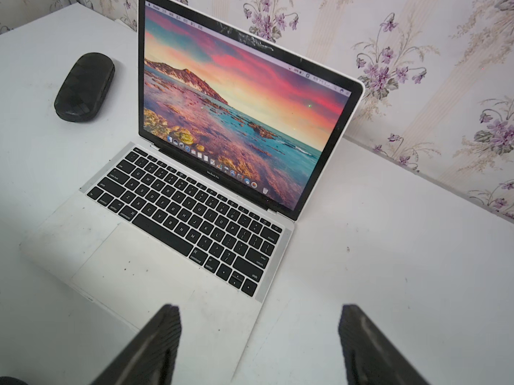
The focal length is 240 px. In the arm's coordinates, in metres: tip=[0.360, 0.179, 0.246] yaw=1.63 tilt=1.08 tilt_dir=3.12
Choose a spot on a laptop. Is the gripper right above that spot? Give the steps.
Laptop: pixel (116, 260)
Going straight down, the gripper lands at: (229, 346)
Error right in the picture ≈ -0.152 m
Error up in the picture ≈ 0.086 m
Picture right, in the arm's axes = (cos(yaw), sin(yaw)) = (cos(1.63), sin(1.63)) = (-0.059, 0.998)
Picture up, in the arm's axes = (-sin(yaw), cos(yaw)) = (-0.998, -0.059)
Move = error right × picture right + error up × picture up = -0.152 × (-0.059, 0.998) + 0.086 × (-0.998, -0.059) = (-0.077, -0.157) m
Goal = tip + move = (0.360, 0.179) + (-0.077, -0.157) = (0.283, 0.022) m
Distance to move = √((-0.077)² + (-0.157)²) = 0.175 m
Lined up (within 0.02 m)? 0.175 ≥ 0.02, so no
